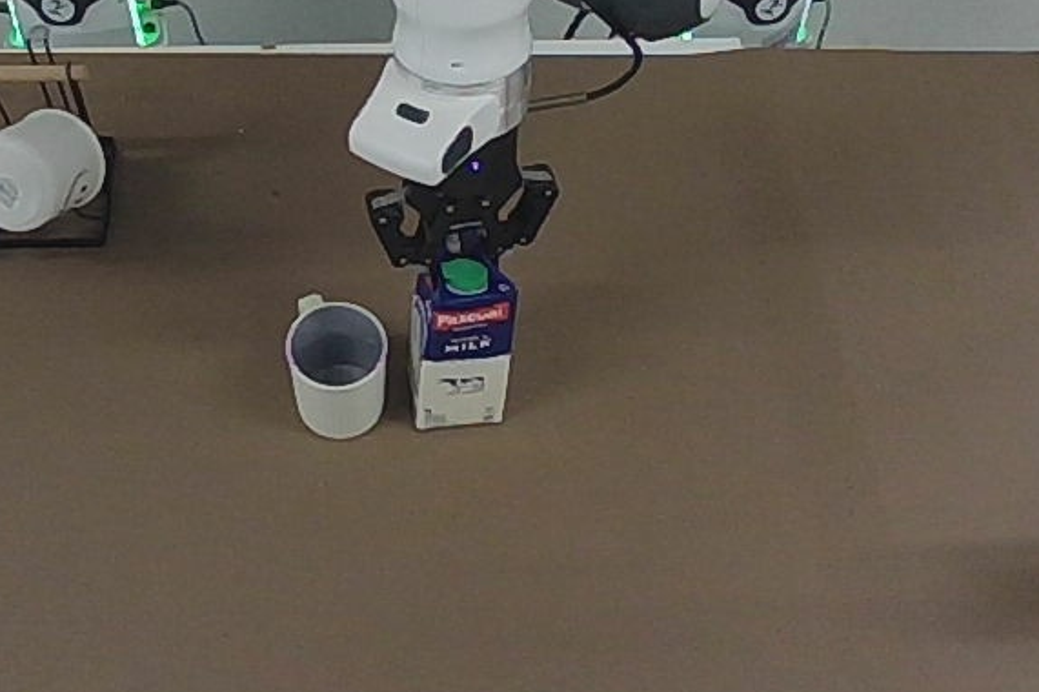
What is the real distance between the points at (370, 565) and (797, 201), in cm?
57.0
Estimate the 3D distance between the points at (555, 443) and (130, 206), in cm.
48.1
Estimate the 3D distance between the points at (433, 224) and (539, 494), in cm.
28.1
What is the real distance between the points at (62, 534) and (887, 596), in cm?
66.8
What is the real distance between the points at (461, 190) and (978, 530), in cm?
54.4
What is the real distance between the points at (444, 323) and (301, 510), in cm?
21.7
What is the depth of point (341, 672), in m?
0.85
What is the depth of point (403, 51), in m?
0.68
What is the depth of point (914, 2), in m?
2.04
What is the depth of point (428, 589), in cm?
89.4
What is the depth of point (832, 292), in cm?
106.6
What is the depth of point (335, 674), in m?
0.85
